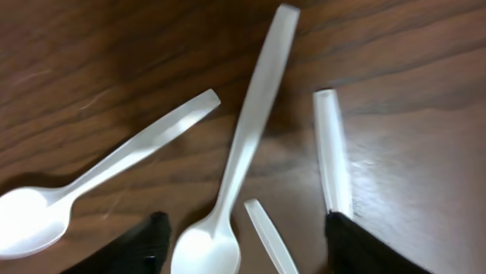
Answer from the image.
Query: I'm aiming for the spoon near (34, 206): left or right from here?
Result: Left
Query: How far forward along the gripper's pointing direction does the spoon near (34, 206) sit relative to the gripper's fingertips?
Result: 0.034 meters
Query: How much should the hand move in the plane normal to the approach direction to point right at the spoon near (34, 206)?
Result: 0.117 meters to the left; 0.022 meters down
